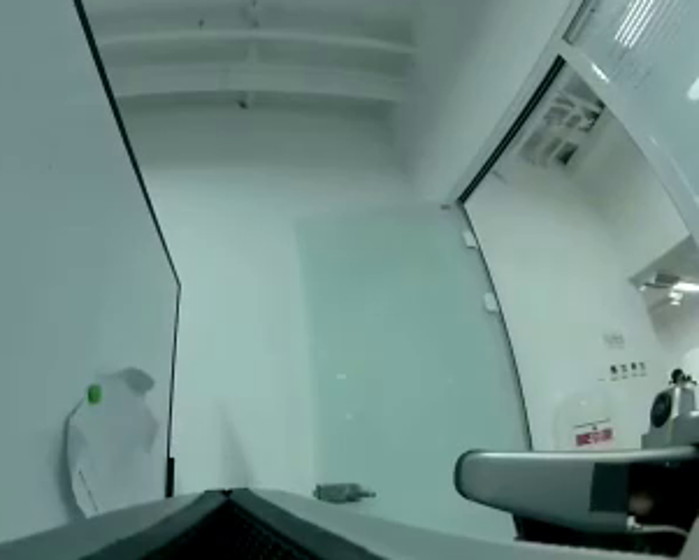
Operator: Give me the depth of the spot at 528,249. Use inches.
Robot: 97.2 in
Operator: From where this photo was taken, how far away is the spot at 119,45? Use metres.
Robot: 1.674 m
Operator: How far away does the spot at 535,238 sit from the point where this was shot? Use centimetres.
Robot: 255.5 cm
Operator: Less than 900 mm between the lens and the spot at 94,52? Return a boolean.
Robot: true
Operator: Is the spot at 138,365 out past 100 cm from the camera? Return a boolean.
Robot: false
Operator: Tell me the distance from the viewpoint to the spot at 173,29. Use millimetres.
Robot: 1776 mm
